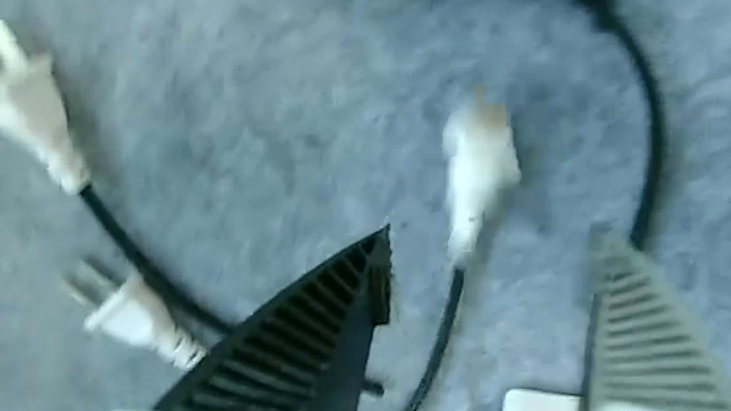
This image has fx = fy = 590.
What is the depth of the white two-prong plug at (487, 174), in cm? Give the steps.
Physical span ≈ 2.3 cm
Opposite edges: (447, 176), (520, 173)
Span in the image = √((520 - 447)² + (176 - 173)²) = 73 px
Depth = focal length × physical span / span in the image = 590 × 2.3 / 73 = 18.6 cm
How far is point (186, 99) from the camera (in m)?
0.19
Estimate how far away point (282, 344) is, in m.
0.10
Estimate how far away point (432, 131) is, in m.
0.18
